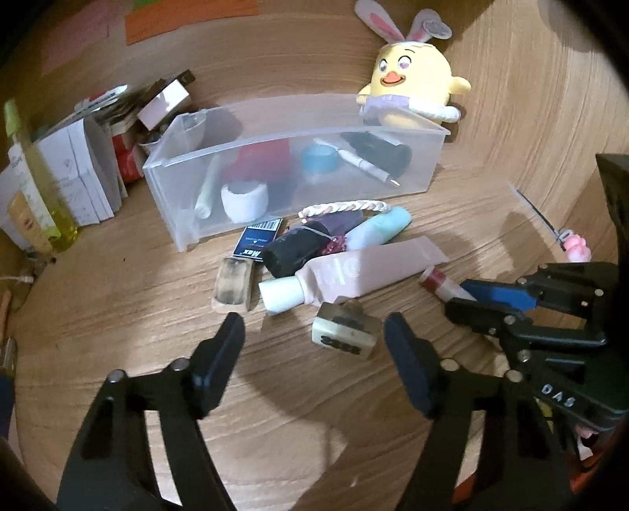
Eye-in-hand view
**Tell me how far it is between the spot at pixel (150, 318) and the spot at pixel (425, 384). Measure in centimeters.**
17.0 centimeters

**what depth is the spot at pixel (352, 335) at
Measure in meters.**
0.116 meters

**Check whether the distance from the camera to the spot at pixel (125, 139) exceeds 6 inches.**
Yes

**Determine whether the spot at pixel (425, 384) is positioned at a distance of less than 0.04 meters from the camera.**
No

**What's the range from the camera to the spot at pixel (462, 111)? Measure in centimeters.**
31.6 centimeters

